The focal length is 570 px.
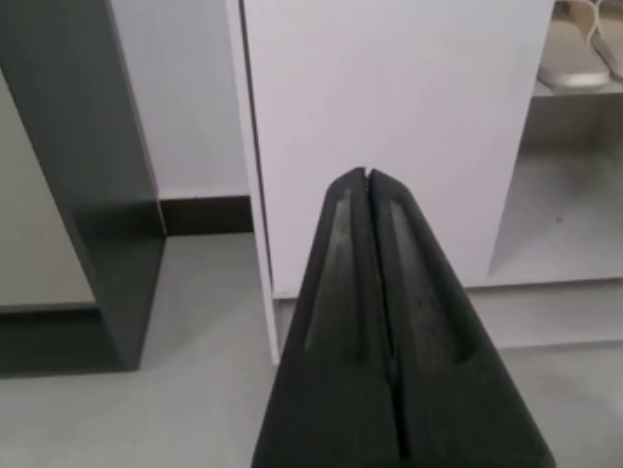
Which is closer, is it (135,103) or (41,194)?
(41,194)

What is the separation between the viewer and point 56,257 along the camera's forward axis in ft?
1.834

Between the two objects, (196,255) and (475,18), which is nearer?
(475,18)

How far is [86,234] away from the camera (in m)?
0.561

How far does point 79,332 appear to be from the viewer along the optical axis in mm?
720

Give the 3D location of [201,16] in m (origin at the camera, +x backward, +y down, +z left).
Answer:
(-0.661, -0.254, 0.128)

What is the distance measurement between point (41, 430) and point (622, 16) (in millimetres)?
770

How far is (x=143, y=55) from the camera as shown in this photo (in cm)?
69.2

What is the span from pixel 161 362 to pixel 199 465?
144 mm

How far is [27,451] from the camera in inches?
24.89

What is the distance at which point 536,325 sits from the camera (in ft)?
2.255

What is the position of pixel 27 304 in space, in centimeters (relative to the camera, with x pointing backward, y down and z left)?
(-60.2, 7.4, 29.7)

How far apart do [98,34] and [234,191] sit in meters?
0.291

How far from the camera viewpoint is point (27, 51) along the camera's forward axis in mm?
453

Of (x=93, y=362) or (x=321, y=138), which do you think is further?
(x=93, y=362)

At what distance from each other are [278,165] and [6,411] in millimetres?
452

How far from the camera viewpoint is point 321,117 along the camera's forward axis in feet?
1.510

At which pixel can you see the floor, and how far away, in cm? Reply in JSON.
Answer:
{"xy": [27, 433], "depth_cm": 64.7}
